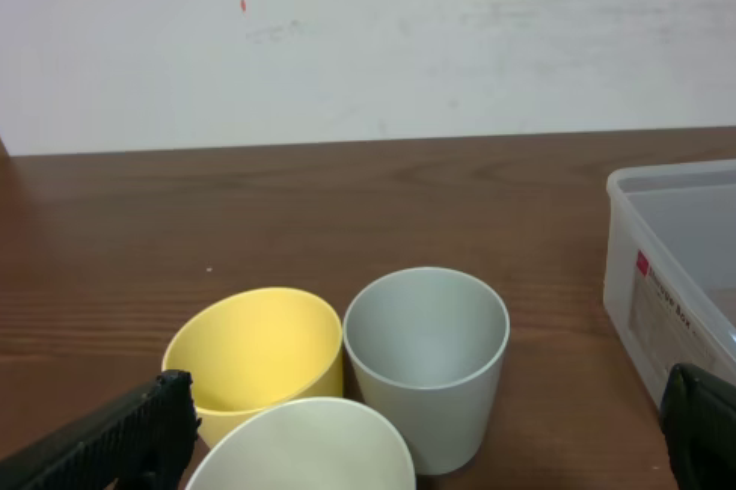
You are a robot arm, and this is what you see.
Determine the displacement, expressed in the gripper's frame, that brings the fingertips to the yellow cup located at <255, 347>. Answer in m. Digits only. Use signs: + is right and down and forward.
(-0.085, 0.100, 0.129)
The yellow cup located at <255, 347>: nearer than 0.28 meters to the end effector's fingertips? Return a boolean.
true
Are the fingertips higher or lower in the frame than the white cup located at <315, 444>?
higher
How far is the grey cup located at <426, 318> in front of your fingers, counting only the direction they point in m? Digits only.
0.146
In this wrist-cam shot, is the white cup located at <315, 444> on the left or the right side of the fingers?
left
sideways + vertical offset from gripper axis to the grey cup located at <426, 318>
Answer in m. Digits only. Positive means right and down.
(0.004, 0.094)
